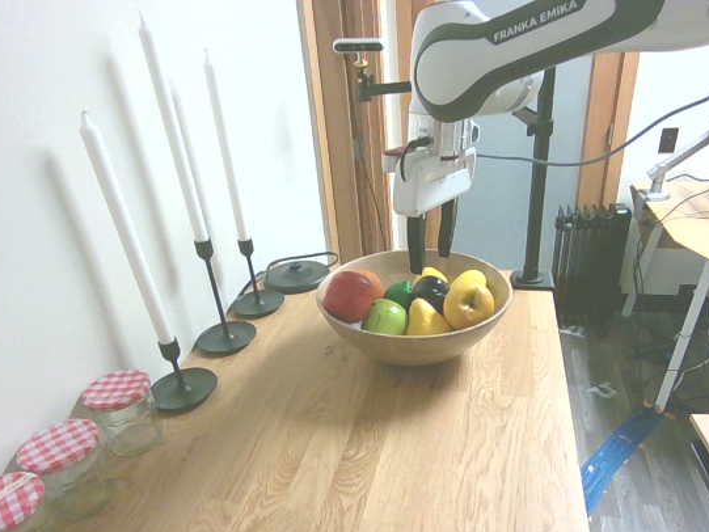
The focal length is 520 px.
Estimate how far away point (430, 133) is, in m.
0.683
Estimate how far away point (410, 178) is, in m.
0.664
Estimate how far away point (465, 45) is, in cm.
52.5
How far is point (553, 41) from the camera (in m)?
0.482
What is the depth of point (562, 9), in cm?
46.8
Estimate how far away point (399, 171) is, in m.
0.670
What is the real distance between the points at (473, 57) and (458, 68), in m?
0.019
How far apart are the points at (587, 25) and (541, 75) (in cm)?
15.7
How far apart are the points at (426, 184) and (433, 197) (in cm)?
3.0
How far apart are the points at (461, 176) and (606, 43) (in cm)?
32.8
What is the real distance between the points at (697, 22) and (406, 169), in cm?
33.0
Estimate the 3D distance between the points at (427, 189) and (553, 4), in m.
0.269
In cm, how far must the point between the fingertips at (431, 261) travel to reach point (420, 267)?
4.9
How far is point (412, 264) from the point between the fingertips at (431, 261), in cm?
5.1
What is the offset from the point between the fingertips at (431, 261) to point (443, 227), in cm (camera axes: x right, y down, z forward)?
2.0, -5.5, 1.1
